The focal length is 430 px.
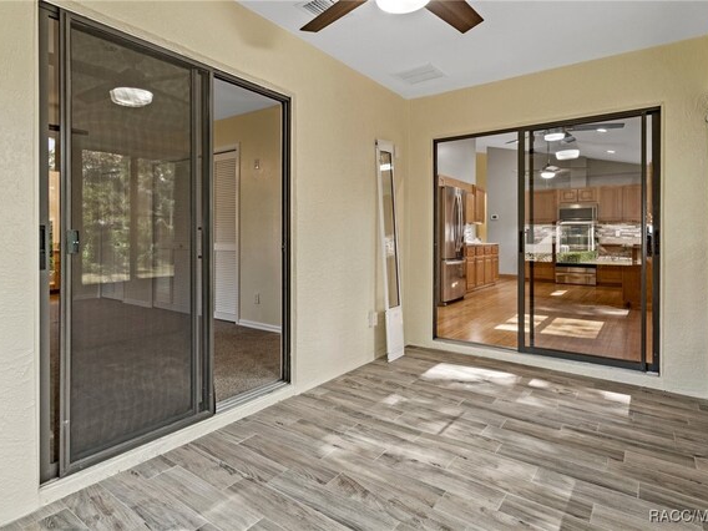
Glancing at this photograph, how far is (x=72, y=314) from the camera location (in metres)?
2.04

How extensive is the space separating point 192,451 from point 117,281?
1.06m

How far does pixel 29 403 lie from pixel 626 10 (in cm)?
416

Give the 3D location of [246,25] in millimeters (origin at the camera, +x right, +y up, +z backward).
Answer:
(-725, 1608, -2855)

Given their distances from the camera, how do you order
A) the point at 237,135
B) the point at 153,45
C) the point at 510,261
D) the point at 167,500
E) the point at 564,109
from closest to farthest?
the point at 167,500 < the point at 153,45 < the point at 564,109 < the point at 237,135 < the point at 510,261

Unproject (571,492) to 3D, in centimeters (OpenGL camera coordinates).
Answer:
(104, -109, -207)

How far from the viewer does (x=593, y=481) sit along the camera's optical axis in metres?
2.17

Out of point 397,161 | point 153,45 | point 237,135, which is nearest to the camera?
point 153,45

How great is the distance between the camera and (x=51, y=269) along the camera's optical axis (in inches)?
78.6

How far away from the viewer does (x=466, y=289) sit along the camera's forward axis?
8280 millimetres

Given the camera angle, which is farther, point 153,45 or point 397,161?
point 397,161

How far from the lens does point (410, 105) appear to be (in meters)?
4.73

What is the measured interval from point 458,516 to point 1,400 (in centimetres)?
203

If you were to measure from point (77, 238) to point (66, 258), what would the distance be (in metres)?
0.11

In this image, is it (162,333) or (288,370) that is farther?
(288,370)

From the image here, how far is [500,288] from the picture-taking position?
916 cm

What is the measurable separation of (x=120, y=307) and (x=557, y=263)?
3.72 metres

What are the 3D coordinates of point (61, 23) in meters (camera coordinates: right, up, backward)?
(-1.37, 1.13, -1.97)

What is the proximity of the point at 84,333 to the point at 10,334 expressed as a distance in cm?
31

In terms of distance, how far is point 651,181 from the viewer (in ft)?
11.8

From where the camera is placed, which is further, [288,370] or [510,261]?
[510,261]

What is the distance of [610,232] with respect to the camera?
12.7ft

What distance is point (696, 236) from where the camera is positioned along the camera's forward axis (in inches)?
131
